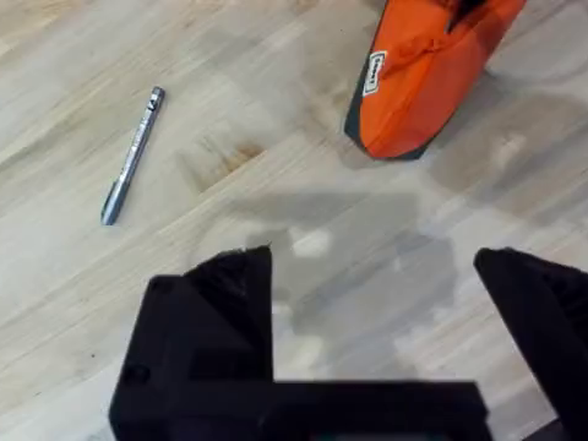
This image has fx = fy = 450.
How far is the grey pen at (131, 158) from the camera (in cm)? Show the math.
True size: about 14.3 cm
Opposite edges: (105, 224), (160, 87)
Size in the image = sqrt((160 - 105)^2 + (224 - 87)^2) = 148 px
Depth = focal length * true size / size in the image = 450 * 14.3 / 148 = 43.5 cm
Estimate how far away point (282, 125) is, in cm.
43.2
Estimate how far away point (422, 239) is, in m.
0.42
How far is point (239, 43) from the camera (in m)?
0.44
